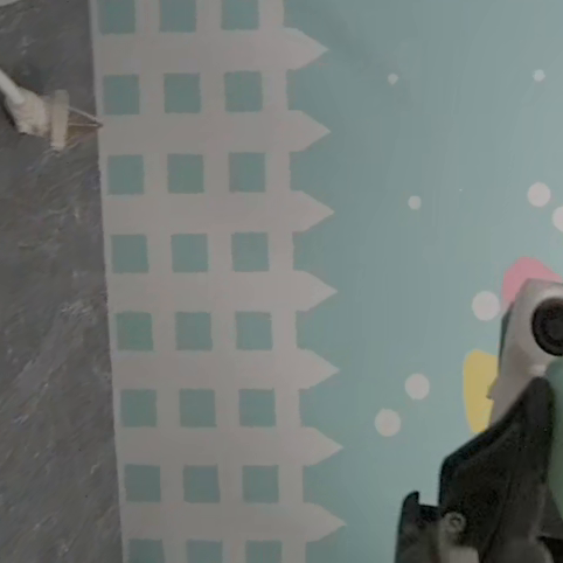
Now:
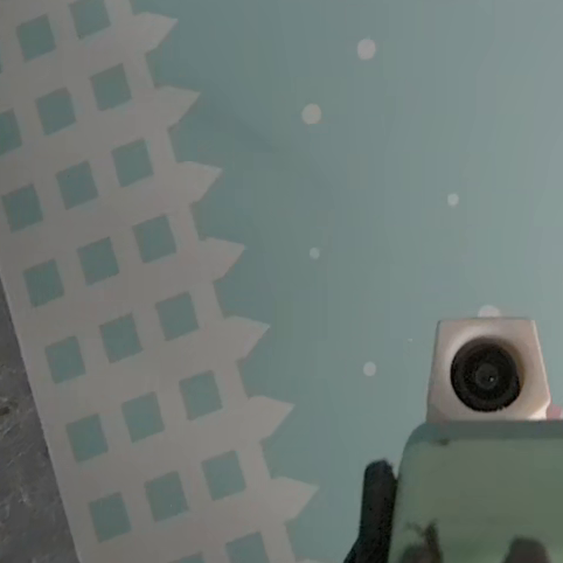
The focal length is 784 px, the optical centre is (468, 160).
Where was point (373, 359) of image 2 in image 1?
[419, 195]
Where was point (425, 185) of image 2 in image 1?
[517, 52]
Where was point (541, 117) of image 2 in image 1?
out of view
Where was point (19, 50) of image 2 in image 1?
out of view
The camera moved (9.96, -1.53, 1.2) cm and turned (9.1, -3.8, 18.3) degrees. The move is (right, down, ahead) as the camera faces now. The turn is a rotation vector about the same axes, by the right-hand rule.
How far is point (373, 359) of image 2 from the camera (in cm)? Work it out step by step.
Match in image 1: (419, 195)
Lens distortion: small, but non-square pixels can throw off triangulation
Depth by eye ~ 59.8 cm
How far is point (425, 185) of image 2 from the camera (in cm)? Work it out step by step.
Match in image 1: (517, 52)
Lens distortion: small, but non-square pixels can throw off triangulation
Depth by eye ~ 60.3 cm
